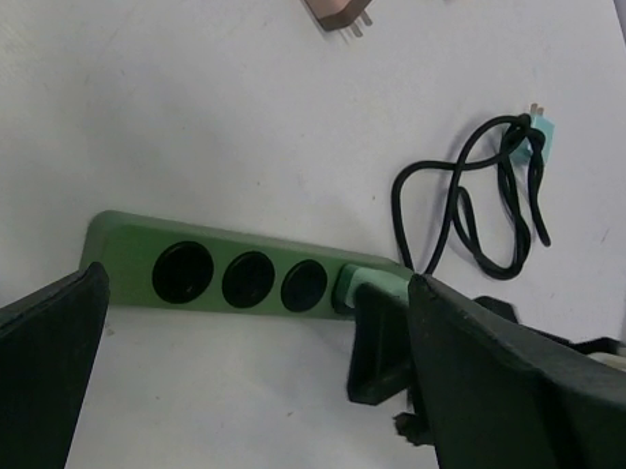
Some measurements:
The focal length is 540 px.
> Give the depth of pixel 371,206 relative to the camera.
0.428 meters
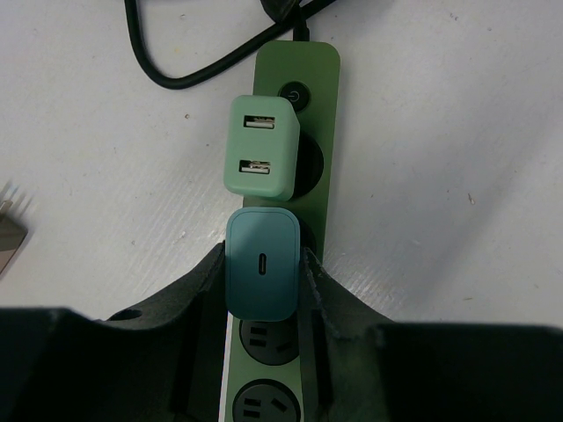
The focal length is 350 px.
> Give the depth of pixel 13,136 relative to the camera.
0.229 meters
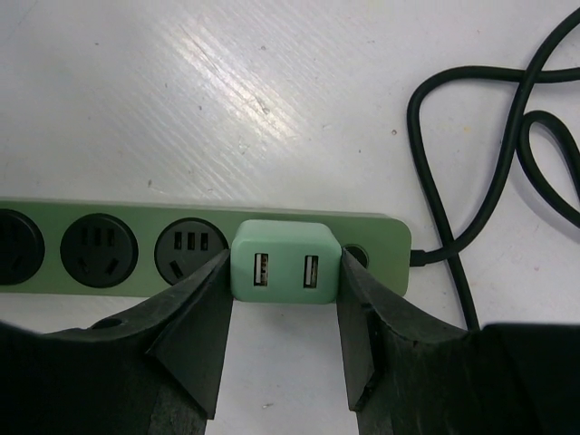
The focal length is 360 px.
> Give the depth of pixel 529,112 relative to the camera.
0.200 meters
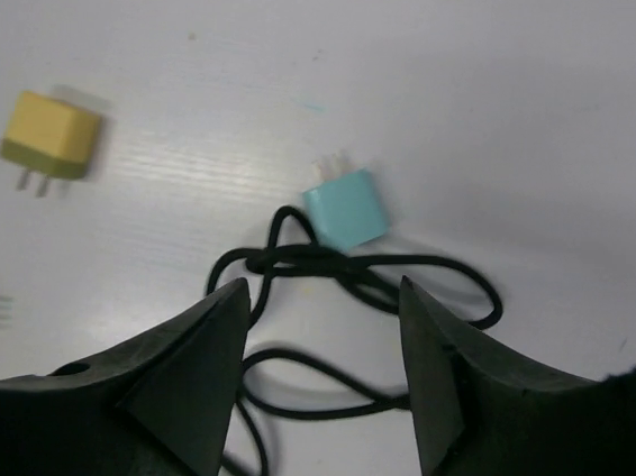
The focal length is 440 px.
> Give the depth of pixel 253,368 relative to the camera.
0.302 meters
